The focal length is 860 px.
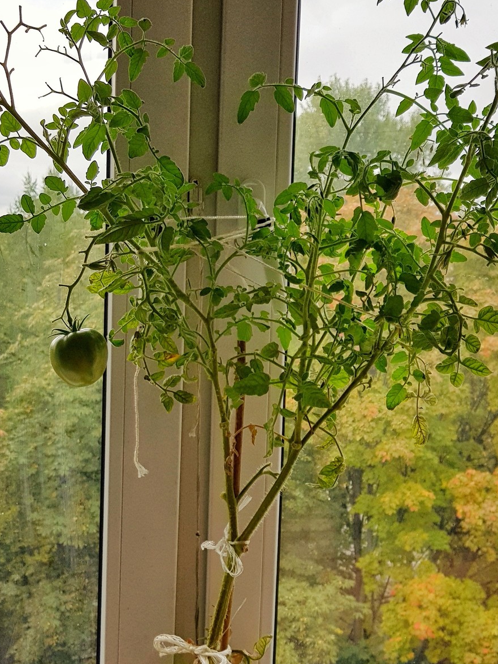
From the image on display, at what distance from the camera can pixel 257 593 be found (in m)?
1.04

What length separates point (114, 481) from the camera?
100 centimetres

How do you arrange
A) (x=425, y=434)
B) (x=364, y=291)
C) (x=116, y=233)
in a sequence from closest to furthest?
(x=116, y=233)
(x=364, y=291)
(x=425, y=434)

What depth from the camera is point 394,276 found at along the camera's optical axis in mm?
744

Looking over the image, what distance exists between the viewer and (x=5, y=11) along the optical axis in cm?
99

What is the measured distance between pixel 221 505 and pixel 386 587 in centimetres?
27

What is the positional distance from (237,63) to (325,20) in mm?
131

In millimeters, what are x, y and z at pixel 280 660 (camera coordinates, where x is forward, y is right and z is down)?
(1082, 41, 425)

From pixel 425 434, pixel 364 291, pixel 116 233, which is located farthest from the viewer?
pixel 425 434

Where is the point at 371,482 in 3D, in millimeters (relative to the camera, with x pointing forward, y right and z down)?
(1097, 158, 195)

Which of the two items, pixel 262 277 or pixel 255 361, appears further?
pixel 262 277

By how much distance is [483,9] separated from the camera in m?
1.10

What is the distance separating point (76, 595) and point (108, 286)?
1.51ft

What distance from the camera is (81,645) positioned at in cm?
105

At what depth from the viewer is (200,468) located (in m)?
1.03

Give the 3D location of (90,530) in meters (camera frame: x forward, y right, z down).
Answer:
(1.04, -0.19, 0.24)

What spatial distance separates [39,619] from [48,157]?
55 cm

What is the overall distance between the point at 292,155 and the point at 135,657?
63 centimetres

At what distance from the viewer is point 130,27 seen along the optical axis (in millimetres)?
819

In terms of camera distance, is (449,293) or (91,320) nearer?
(449,293)

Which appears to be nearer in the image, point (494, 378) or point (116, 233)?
point (116, 233)

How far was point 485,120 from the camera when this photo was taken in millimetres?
738

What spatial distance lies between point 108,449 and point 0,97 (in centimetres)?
42
